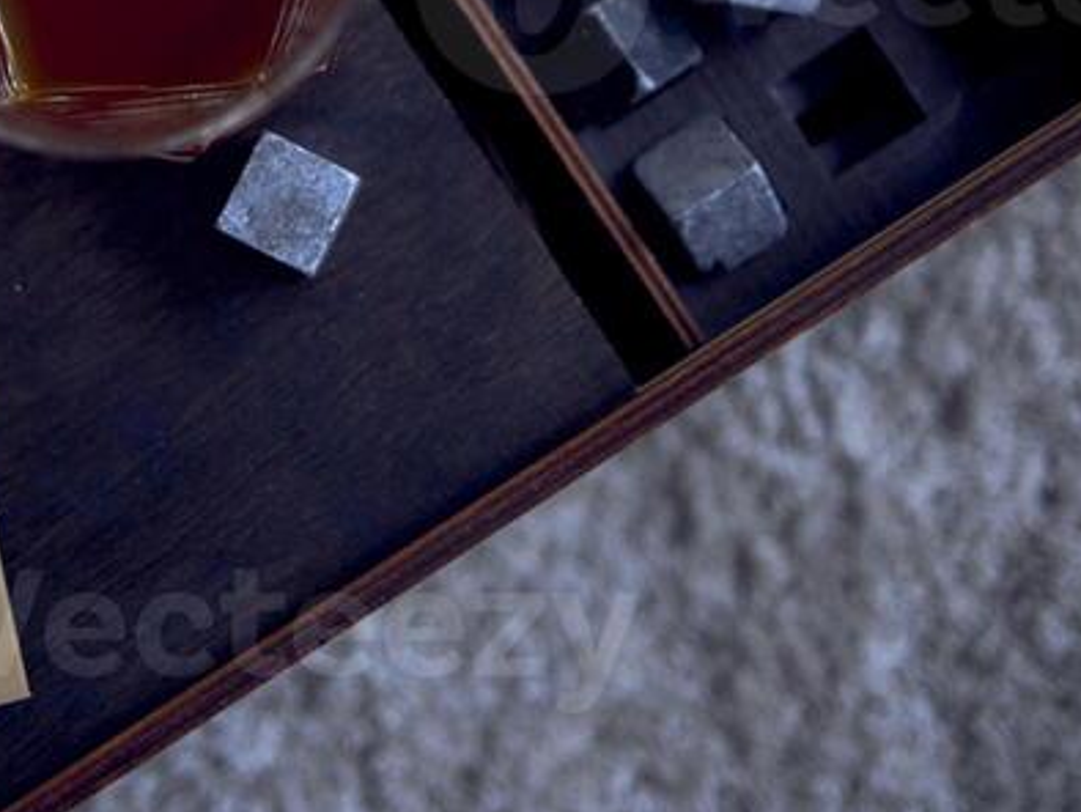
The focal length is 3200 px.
Compute the depth of the spot at pixel (670, 237) in camera coordinates. Measure in cm.
51.0 centimetres.
What is the depth value of the whiskey stone at pixel (711, 196)? Measure in cm.
50.5 centimetres.
Check: the spot at pixel (585, 160) nearer than 32 centimetres to camera?
No.
How far does the spot at pixel (733, 111) lie from the point of view of this shot? Measure in cm.
52.0 centimetres.
In this picture, how far from the camera is the spot at pixel (939, 53)? Measure in cm.
52.1 centimetres.
